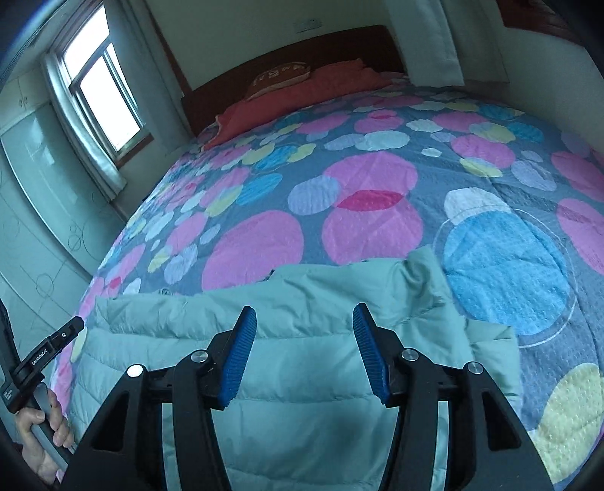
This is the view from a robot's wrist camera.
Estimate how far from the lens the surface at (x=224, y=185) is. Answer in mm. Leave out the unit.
518
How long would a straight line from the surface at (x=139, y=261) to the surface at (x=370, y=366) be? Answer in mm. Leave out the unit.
554
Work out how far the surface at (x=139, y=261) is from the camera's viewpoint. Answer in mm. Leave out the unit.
443
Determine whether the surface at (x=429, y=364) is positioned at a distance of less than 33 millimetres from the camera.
nope
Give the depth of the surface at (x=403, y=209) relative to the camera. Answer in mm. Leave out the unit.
250
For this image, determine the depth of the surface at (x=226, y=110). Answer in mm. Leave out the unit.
1190
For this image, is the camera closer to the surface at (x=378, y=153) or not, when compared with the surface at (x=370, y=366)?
nope
